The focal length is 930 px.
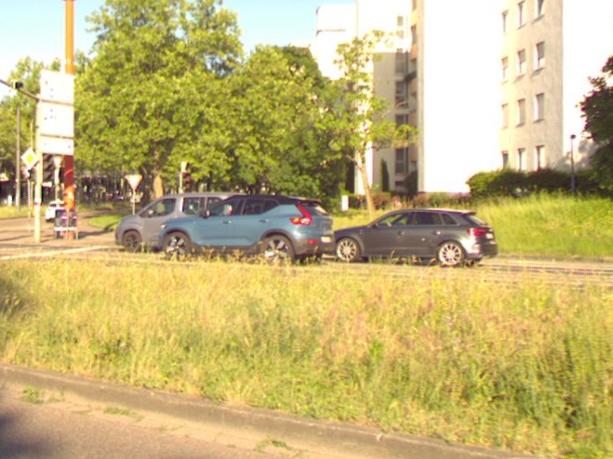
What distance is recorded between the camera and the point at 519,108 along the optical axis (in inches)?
2238

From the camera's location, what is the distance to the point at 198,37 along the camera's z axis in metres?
58.4

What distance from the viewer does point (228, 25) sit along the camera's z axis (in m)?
61.7

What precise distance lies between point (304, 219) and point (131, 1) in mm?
41963

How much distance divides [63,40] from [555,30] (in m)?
26.8

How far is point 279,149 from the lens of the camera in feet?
198

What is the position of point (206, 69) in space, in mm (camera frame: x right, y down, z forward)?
(-6823, -10469, 61892)

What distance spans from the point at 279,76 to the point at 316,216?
1659 inches

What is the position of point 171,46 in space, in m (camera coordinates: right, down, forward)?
(-9.14, -12.03, 61.97)

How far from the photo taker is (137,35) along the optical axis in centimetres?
5818

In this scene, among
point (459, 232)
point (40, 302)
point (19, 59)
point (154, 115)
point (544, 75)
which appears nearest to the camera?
point (40, 302)

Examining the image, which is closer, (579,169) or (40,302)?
(40,302)

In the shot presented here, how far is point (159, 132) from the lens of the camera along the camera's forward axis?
56.8 metres

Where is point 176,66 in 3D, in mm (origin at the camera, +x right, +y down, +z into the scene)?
(-8515, -10317, 59732)

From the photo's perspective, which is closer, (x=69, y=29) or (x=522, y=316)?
(x=522, y=316)

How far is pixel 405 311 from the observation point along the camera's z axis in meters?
7.48

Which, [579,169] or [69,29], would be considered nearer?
[69,29]

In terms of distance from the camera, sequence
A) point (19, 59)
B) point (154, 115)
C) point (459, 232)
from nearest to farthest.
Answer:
1. point (459, 232)
2. point (154, 115)
3. point (19, 59)

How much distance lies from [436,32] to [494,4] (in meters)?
3.89

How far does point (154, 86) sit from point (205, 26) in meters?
5.43

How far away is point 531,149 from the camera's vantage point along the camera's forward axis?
180 feet

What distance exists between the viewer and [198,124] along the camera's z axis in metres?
58.1

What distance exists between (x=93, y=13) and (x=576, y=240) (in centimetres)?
3942
